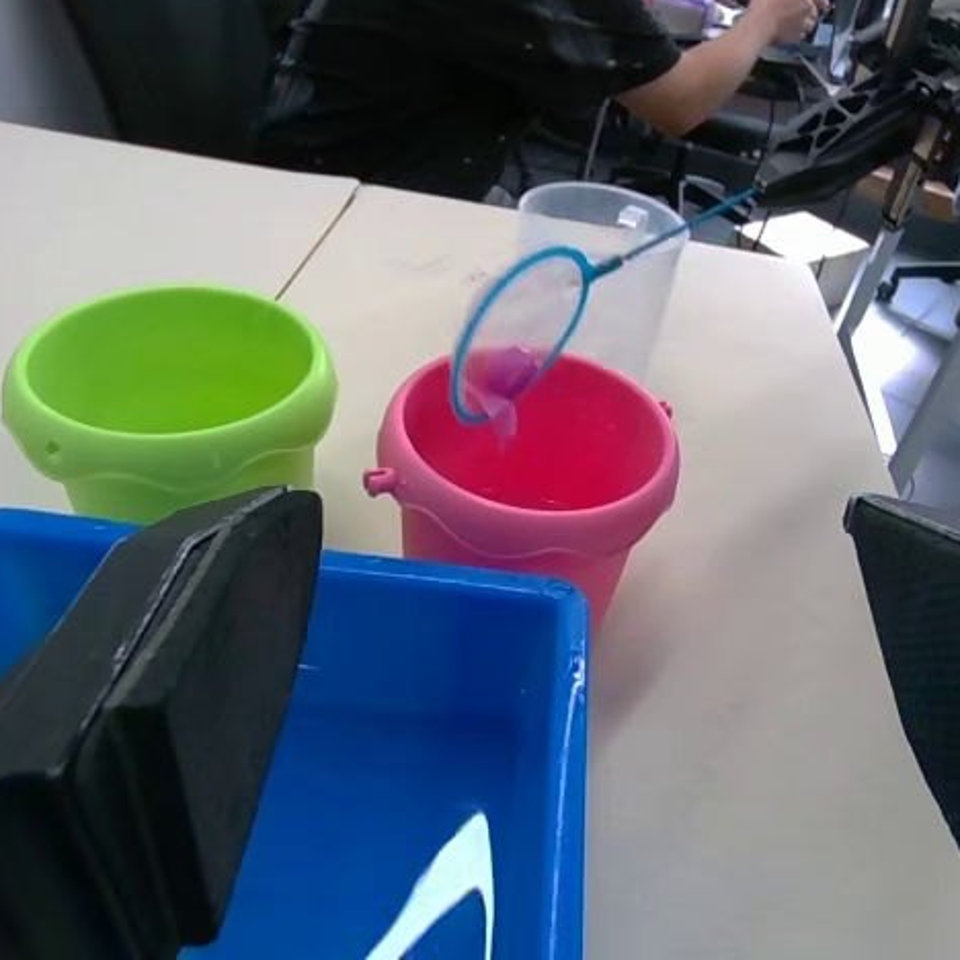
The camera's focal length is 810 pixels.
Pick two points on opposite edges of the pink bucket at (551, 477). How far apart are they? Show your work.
Actual size: about 10.5 cm
Endpoints: (384, 418), (658, 516)
Apparent size = sqrt((658 - 384)^2 + (516 - 418)^2) = 291 px
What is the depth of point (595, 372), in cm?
34.3
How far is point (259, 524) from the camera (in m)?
0.08
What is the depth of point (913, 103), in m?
0.31
